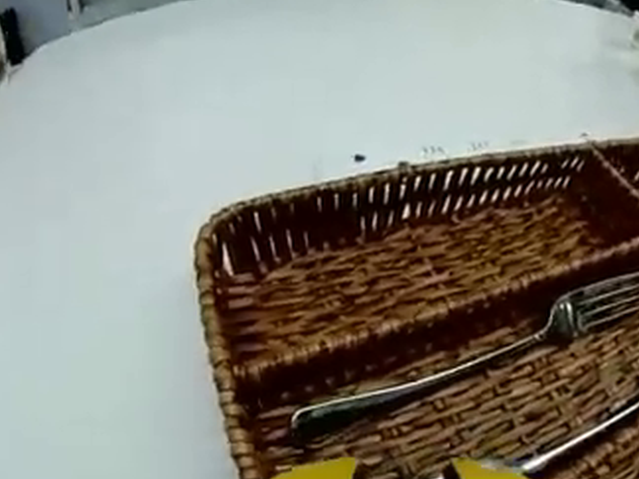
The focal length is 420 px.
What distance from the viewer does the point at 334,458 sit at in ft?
0.526

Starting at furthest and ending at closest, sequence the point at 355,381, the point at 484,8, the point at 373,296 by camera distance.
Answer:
the point at 484,8 > the point at 373,296 > the point at 355,381

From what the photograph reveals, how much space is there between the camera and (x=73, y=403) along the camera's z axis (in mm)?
182

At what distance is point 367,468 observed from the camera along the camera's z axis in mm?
156

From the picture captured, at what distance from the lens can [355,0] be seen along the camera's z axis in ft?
1.970

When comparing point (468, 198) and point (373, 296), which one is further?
point (468, 198)

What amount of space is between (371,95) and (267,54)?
0.156 metres

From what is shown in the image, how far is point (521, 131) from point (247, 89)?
26.1 centimetres

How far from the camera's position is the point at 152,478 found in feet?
0.522

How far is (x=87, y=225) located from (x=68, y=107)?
0.743 feet

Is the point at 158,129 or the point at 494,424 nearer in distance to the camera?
the point at 494,424

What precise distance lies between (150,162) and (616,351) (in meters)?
0.348

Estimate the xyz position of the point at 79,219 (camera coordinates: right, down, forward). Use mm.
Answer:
(-180, -16, 272)

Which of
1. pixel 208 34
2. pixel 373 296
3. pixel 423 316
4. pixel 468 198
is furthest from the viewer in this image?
pixel 208 34

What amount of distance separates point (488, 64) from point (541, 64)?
0.298ft

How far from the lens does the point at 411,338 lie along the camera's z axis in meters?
0.167

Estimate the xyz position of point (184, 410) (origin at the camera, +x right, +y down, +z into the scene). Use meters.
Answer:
(-0.069, 0.080, 0.182)

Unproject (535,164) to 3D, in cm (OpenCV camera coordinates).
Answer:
(13.4, -4.9, 23.4)

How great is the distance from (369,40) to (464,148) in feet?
0.800

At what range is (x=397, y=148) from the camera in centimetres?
31.0

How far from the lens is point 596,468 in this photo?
0.140 m

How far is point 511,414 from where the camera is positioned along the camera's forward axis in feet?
0.542

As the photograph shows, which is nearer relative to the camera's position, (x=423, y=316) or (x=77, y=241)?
(x=423, y=316)
